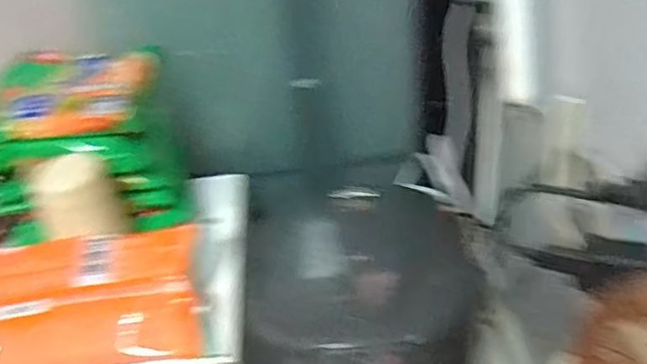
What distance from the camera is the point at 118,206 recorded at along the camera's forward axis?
608 mm

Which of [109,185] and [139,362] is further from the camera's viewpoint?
[109,185]

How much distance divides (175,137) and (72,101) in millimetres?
168

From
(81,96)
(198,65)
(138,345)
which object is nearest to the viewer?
(138,345)

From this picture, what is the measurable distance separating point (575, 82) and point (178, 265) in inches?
16.76

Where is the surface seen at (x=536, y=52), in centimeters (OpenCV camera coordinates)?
(20.5, -12.5, 56.2)

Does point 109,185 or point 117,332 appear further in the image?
point 109,185

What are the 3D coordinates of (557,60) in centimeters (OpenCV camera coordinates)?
(23.7, -12.3, 59.2)

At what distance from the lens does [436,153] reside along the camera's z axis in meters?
0.687

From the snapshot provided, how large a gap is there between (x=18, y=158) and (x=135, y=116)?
122 millimetres

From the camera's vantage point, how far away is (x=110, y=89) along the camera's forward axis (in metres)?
0.589

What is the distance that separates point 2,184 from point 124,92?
0.149 metres

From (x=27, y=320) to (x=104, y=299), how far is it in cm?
6.7

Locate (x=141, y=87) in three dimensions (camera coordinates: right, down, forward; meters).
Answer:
(-0.176, -0.092, 0.583)

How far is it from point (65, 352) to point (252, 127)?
17.46 inches

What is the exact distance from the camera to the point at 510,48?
56.7cm

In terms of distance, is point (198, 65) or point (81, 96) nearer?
point (81, 96)

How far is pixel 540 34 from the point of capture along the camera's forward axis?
55.5 centimetres

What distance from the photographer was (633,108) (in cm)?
55.2

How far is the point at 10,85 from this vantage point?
0.631 meters

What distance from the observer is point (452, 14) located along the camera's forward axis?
630 mm

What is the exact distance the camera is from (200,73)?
86.1cm

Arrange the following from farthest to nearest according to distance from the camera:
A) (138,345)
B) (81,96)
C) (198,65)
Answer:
(198,65) → (81,96) → (138,345)
